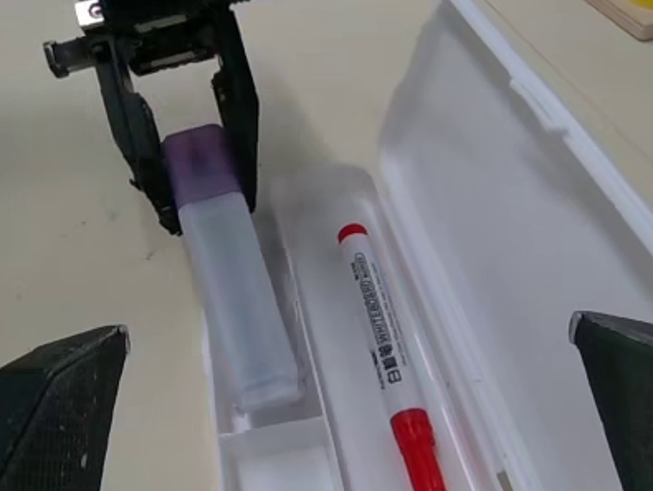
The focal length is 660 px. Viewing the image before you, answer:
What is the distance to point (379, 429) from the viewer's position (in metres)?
0.243

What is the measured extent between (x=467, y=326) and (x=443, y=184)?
59mm

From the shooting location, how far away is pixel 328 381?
0.848 feet

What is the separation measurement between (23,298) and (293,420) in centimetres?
14.9

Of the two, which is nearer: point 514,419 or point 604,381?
point 604,381

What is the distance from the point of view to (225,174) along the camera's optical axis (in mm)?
265

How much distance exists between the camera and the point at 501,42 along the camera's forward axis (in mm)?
227

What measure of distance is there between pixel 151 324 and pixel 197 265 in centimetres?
5.0

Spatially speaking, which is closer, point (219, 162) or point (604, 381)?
point (604, 381)

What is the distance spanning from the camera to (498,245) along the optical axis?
0.236 meters

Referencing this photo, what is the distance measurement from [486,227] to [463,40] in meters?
0.072

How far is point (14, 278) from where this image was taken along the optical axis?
31.1 centimetres

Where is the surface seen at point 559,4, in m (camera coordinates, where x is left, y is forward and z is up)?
(-0.175, 0.501, 0.181)

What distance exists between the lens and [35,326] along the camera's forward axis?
0.288m

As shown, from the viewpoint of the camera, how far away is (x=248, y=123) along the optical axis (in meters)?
0.271

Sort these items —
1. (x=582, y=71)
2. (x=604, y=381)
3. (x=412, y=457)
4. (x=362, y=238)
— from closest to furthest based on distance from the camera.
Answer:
(x=604, y=381) → (x=412, y=457) → (x=362, y=238) → (x=582, y=71)

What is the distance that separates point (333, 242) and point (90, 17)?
0.478 ft

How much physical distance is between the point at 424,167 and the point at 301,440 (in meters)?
0.127

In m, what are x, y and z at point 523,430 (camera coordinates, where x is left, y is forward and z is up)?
(-0.068, 0.224, -0.064)

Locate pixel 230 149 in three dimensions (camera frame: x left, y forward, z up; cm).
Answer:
(4.0, 27.3, 4.0)

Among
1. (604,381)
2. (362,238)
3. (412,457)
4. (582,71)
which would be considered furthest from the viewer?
(582,71)

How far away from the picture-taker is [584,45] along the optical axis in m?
0.454

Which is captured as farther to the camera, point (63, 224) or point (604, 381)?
point (63, 224)
